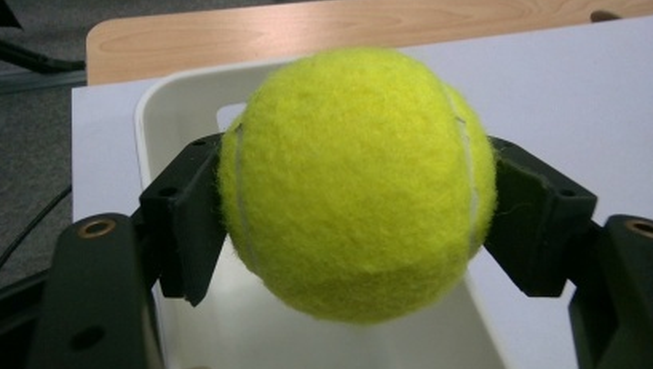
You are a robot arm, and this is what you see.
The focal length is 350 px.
the surface at (x=0, y=133) behind the surface at (x=545, y=53) (depth):
0.621 m
the tennis ball at (x=358, y=182) observed depth:
0.070 m
depth of the surface at (x=96, y=51):
0.290 m
camera-to-surface at (x=15, y=208) distance:
0.861 m
depth to the surface at (x=492, y=341):
0.105 m
sensor-to-surface at (x=217, y=305) distance:
0.189 m
Euclidean distance the surface at (x=0, y=133) to the tennis ball at (x=358, y=182):
1.271 m
